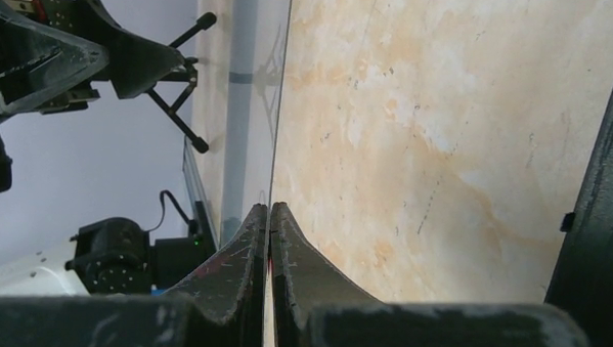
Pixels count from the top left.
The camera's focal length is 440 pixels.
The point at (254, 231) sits 11.3 centimetres from the camera.
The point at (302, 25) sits 25.2 centimetres from the camera.
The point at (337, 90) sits 21.3 centimetres from the camera.
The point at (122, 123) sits 75.3 centimetres from the camera.
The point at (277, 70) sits 29.7 centimetres from the camera.
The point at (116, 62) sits 38.2 centimetres from the camera.
